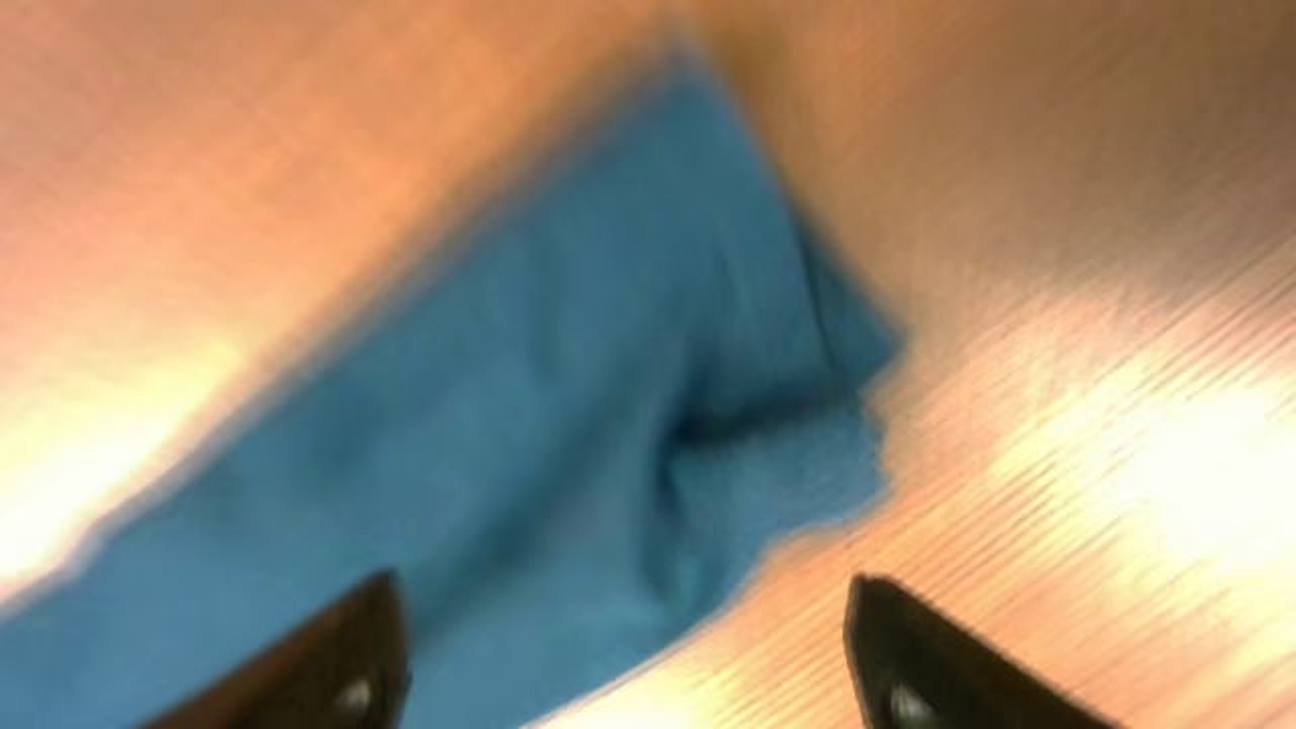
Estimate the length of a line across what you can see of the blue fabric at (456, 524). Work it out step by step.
Physical size ≈ 14.8 cm
Edge pixels: (325, 366), (593, 688)
Size in the image = √((593 - 325)² + (688 - 366)²) = 419 px
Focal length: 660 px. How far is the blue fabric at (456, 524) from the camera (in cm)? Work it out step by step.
Distance = focal length · physical size / size in the image = 660 · 14.8 / 419 = 23.3 cm
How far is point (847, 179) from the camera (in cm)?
20.6
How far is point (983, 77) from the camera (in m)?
0.199
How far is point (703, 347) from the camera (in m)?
0.216
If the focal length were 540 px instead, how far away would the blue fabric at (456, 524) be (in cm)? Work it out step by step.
Distance = focal length · physical size / size in the image = 540 · 14.8 / 419 = 19.1 cm
